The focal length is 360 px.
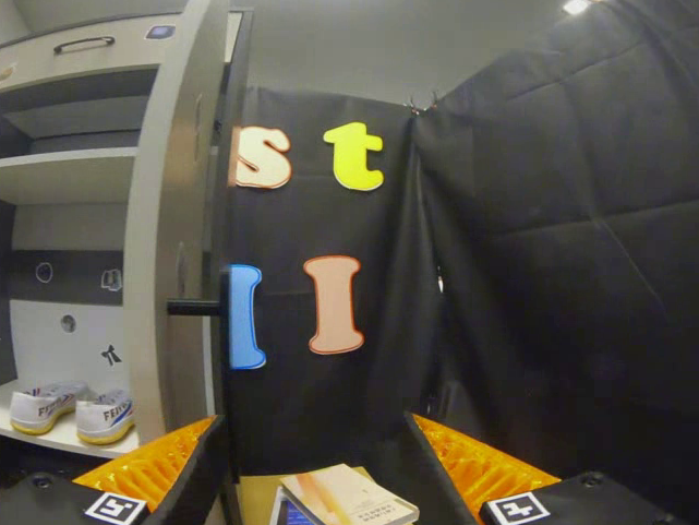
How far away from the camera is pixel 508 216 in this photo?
74.6 cm

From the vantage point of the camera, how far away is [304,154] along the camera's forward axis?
1.034m

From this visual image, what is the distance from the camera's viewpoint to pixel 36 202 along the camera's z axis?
1.603ft

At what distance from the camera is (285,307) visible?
94.5cm

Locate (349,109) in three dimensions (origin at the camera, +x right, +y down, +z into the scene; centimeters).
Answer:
(1.1, -60.2, 111.2)

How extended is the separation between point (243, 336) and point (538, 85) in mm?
1051

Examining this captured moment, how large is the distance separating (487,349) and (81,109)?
1084mm

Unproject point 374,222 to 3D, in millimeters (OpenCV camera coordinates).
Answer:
(79, -141, 1071)

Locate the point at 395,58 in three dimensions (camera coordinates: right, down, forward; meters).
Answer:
(0.205, -0.923, 1.167)

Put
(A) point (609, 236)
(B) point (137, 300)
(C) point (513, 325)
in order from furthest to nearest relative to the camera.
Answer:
1. (C) point (513, 325)
2. (A) point (609, 236)
3. (B) point (137, 300)

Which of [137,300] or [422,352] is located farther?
[422,352]

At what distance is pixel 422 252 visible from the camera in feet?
3.519

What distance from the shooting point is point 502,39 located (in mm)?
855

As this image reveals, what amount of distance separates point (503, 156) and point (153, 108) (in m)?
0.812

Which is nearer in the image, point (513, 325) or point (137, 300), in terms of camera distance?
point (137, 300)

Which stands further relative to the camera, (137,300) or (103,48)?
(103,48)

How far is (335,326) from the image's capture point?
3.229 feet

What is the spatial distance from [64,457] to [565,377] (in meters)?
1.073

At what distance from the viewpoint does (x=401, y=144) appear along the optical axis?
1147 mm

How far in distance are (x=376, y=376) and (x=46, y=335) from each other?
2.958 ft

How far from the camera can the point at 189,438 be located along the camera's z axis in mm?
113

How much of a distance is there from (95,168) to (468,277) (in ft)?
2.923

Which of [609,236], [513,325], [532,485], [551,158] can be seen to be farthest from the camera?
[513,325]
